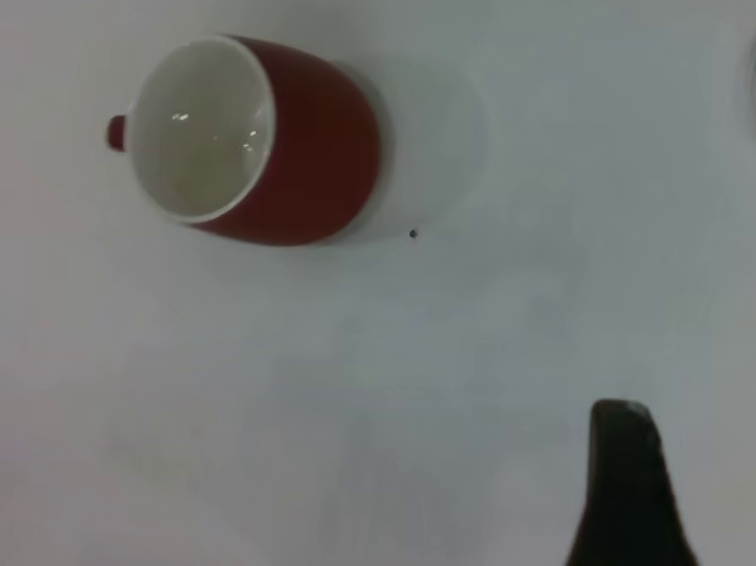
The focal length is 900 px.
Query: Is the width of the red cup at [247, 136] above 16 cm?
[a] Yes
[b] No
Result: b
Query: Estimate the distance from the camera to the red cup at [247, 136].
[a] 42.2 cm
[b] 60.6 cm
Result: a
